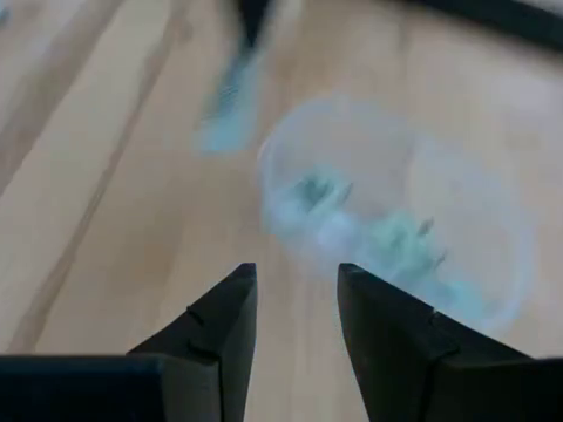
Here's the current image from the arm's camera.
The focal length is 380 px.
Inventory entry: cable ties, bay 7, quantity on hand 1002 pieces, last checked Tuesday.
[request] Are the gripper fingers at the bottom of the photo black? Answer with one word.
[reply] Yes
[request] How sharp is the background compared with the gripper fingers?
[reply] The background is very blurry, while the gripper fingers look fairly sharp.
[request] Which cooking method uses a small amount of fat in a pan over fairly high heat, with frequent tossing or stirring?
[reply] Sautéing
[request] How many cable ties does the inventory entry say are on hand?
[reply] The entry lists 1002 pieces on hand.
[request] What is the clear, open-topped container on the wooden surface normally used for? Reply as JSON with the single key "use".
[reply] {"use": "holding or storing small items"}
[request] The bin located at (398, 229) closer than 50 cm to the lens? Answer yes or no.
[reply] Yes
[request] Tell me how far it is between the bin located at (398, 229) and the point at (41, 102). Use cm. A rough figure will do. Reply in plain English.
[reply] The distance is about 24 cm.
